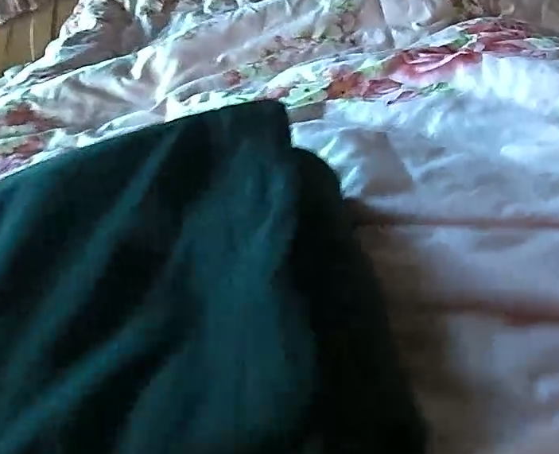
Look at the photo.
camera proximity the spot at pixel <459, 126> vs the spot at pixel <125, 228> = spot at pixel <125, 228>
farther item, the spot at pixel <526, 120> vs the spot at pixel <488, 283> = spot at pixel <526, 120>
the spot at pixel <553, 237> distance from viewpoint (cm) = 22
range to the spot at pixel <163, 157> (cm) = 24
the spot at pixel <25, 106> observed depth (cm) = 60
